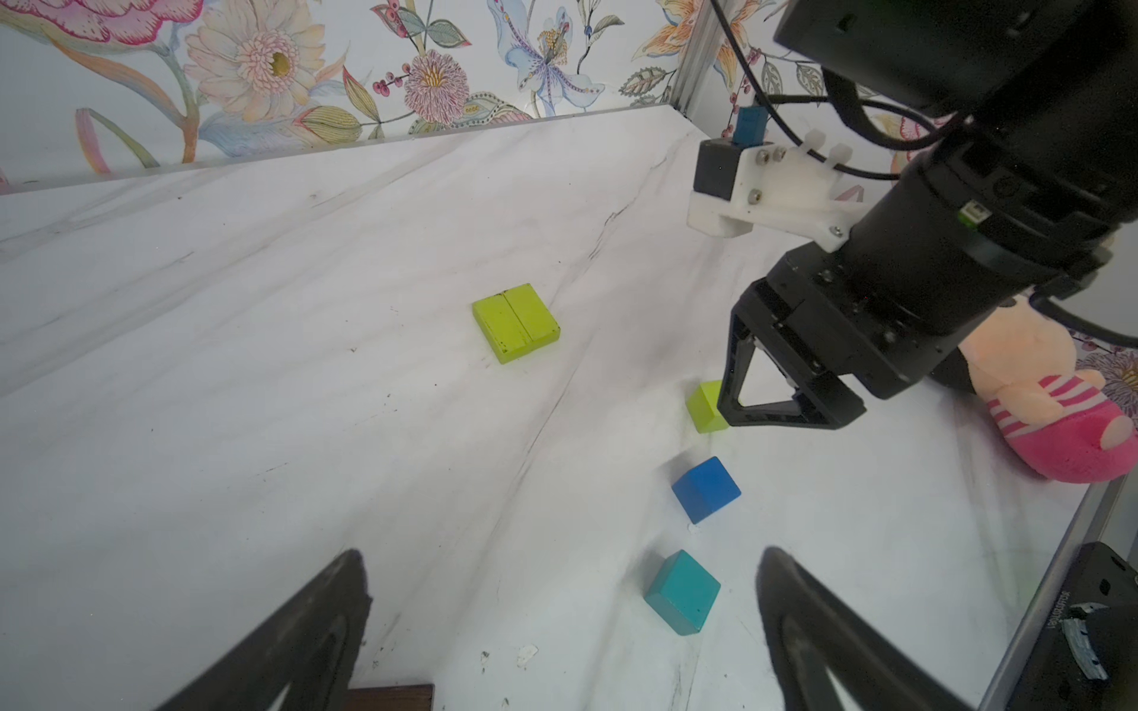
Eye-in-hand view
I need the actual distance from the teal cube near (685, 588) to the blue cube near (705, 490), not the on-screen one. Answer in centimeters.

The distance is about 6.3 centimeters.

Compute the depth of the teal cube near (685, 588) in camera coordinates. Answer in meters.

Somewhere near 0.242 meters.

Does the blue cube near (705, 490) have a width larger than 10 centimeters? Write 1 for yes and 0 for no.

0

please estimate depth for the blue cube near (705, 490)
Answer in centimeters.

28.0 centimeters or so.

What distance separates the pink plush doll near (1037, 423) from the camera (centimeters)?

34.9 centimeters or so.

